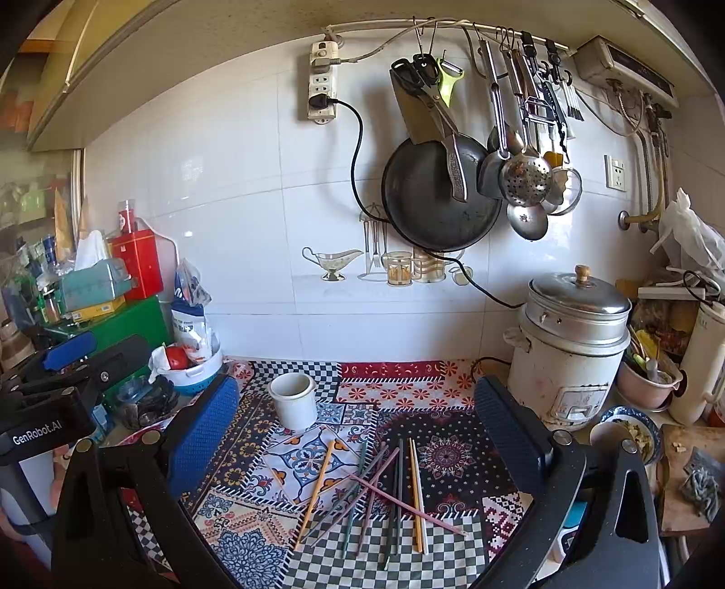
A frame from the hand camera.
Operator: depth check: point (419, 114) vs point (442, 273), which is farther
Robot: point (442, 273)
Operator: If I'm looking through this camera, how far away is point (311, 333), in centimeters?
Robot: 67.5cm
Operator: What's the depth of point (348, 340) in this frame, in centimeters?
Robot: 66.7cm
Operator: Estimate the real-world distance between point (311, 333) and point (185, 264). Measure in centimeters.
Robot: 36.3cm
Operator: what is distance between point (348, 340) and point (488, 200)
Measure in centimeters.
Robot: 44.1cm
